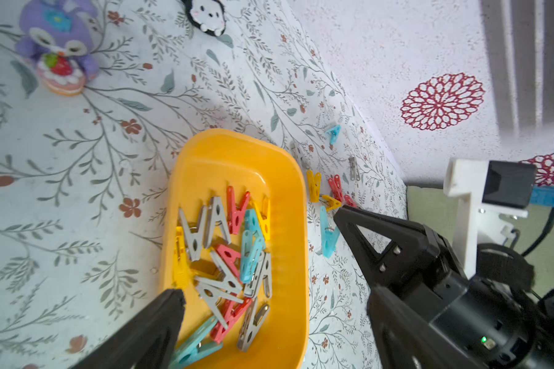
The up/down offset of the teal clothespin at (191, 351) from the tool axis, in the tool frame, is 15 cm down.
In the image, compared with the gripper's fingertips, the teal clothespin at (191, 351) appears lower.
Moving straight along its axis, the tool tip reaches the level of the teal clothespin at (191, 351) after 5 cm.
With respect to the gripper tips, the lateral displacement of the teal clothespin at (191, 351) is 9 cm left.
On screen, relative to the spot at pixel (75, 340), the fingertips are higher.
